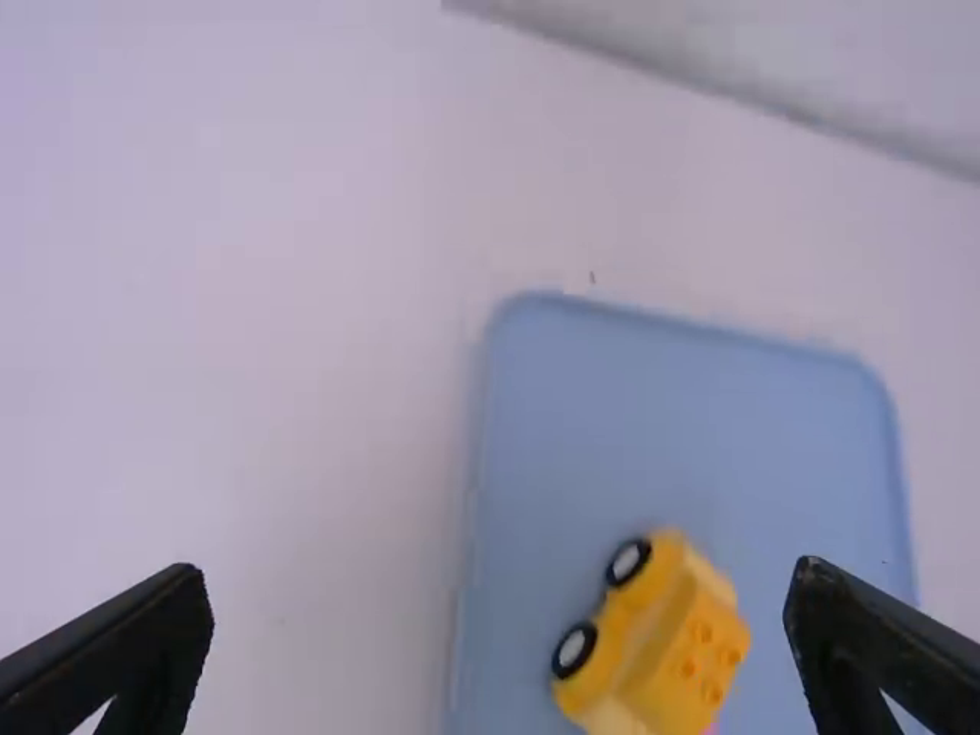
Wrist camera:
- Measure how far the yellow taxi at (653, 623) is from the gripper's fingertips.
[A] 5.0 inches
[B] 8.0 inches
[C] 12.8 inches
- B
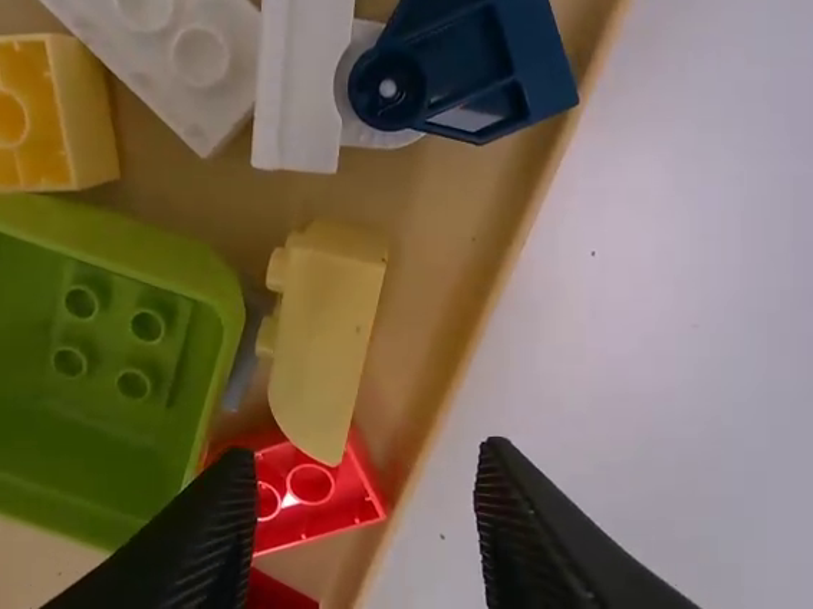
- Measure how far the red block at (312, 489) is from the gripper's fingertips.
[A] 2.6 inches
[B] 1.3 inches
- A
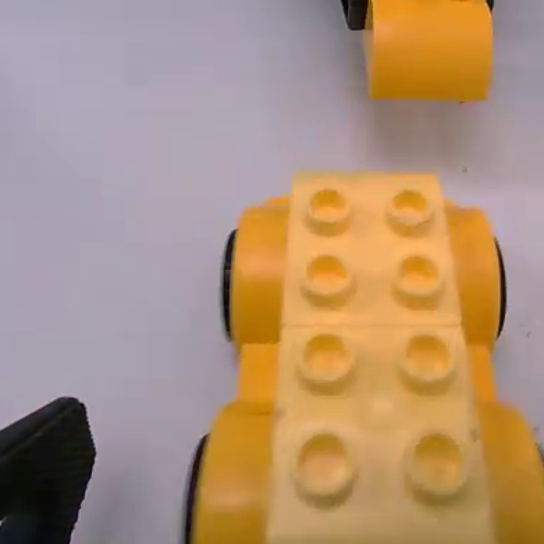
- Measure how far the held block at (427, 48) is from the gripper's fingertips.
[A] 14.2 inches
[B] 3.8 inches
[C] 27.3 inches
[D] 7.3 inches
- B
